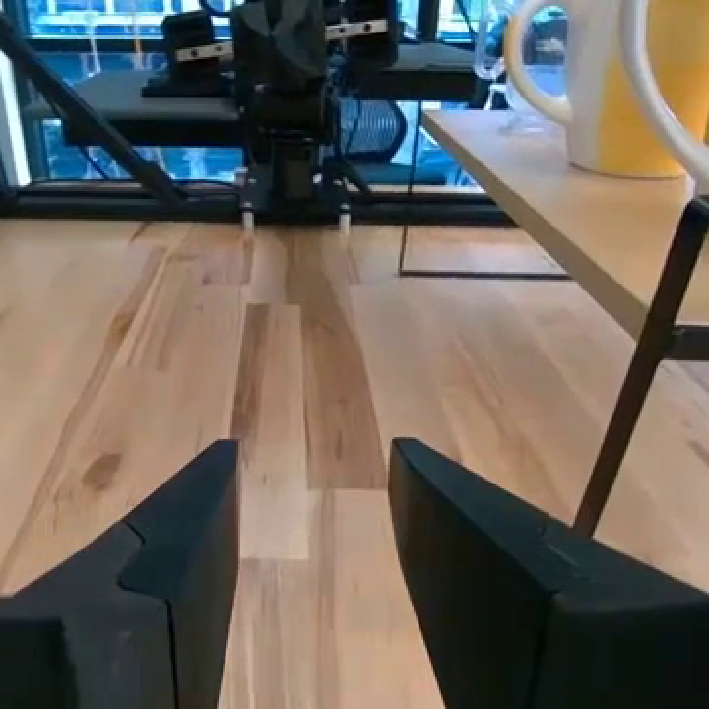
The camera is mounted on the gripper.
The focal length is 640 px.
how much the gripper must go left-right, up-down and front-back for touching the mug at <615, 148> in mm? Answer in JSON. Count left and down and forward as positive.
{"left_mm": -169, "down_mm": -41, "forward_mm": 243}
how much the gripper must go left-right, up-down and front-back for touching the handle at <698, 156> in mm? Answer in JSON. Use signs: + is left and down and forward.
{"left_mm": -147, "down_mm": -43, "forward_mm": 144}
